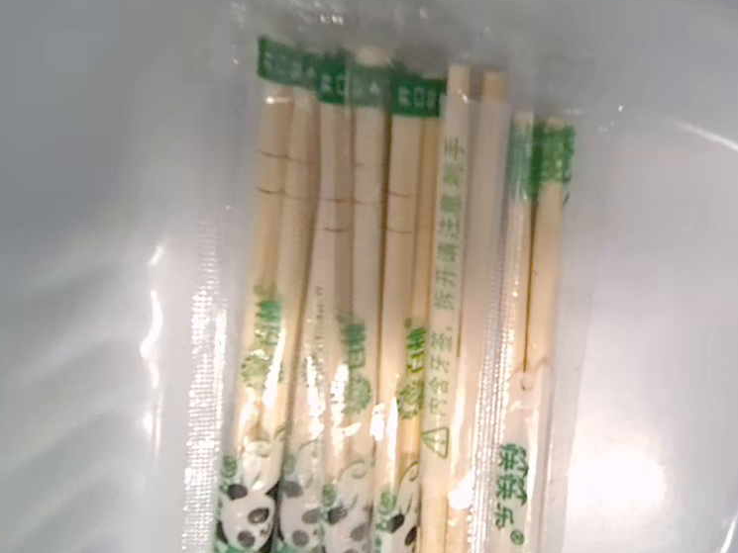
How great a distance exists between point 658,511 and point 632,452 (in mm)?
16

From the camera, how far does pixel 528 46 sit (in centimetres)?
11.0

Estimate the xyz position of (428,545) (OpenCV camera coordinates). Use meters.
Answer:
(0.014, 0.055, 0.148)

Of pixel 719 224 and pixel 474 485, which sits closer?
pixel 719 224

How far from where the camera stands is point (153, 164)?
13.5cm

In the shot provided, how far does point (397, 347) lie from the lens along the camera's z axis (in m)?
0.134

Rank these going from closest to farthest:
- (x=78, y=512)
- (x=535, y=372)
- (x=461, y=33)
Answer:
(x=461, y=33) → (x=535, y=372) → (x=78, y=512)

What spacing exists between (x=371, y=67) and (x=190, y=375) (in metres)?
0.070

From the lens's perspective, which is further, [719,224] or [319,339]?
[319,339]

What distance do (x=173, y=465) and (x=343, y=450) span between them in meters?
0.038

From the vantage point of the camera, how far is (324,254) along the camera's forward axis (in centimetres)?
13.1

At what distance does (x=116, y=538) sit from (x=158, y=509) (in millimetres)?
11

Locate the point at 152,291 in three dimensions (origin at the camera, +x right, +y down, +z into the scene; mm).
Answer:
(-39, 2, 146)

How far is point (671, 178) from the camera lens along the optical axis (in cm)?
11.4

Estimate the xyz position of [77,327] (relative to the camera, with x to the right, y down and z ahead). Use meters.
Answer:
(-0.052, 0.009, 0.147)

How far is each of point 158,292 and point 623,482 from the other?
10.3 cm

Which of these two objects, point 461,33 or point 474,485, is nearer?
point 461,33

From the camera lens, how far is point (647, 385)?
0.130m

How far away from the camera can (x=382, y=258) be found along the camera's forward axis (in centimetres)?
12.9

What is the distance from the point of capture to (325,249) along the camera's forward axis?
13.0cm

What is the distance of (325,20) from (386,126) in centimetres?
1.9

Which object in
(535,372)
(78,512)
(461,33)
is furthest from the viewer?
(78,512)

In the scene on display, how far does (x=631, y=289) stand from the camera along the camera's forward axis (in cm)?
12.4
